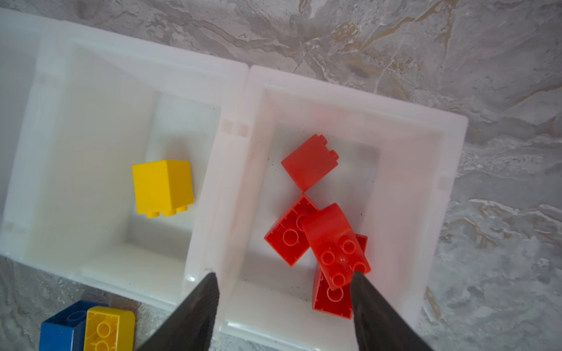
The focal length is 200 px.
Operator: Suppose the frame were flipped horizontally; would the rounded red brick at column 332, row 240 then be leftward of the yellow brick at column 163, row 186? Return JSON.
Robot: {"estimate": "yes"}
Operator: In a copy of this image mirrored top-to-bottom, is the rounded red brick at column 332, row 240 to the right or left of the yellow brick at column 163, row 186? Return JSON.
Robot: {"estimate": "right"}
